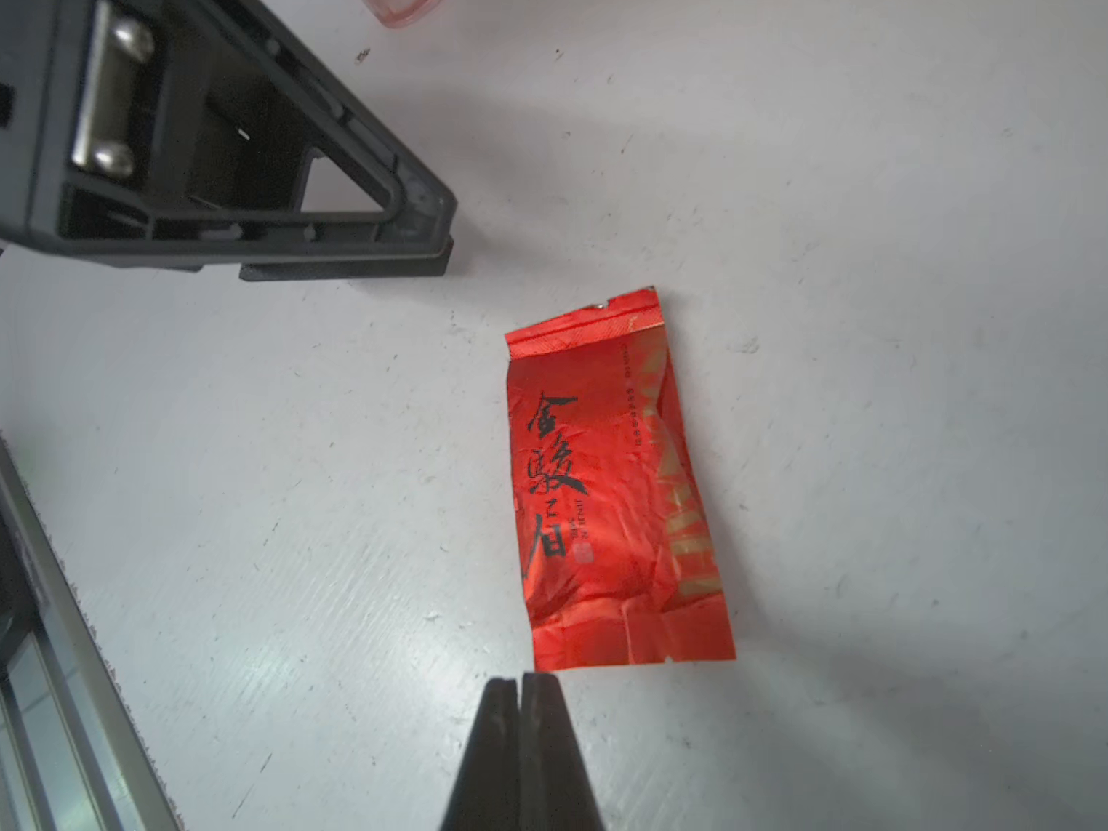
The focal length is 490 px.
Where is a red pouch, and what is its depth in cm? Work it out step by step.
Pixel: (621, 581)
Edges: (515, 502), (691, 473)
Size in pixels = √((691 - 515)² + (502 - 473)²) = 178 px
Real size ≈ 5.0 cm
Depth = focal length · real size / size in pixels = 490 · 5.0 / 178 = 13.8 cm
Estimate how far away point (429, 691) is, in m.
0.159
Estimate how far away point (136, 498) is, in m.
0.247
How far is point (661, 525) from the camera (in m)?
0.131
